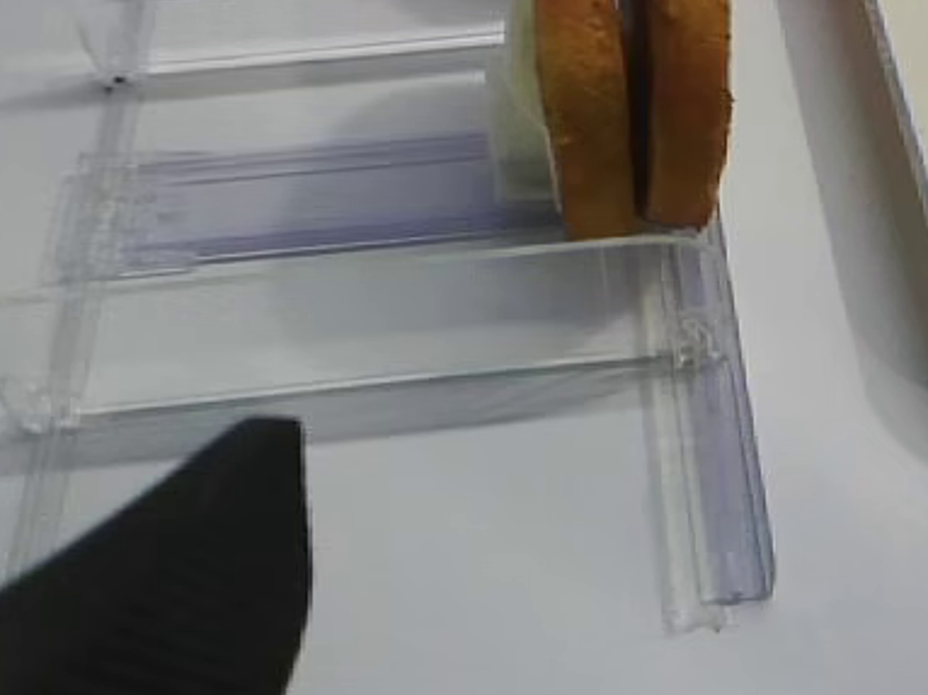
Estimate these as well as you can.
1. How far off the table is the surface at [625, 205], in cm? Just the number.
4.9
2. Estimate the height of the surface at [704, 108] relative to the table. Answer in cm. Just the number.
7.8
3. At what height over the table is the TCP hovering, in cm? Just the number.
16.6
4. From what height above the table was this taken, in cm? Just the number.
28.2
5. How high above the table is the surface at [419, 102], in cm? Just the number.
0.0
